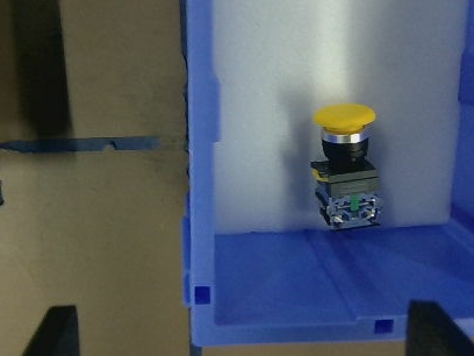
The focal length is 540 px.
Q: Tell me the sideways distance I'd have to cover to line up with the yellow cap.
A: Right by 78mm
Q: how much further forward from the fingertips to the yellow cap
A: 186mm
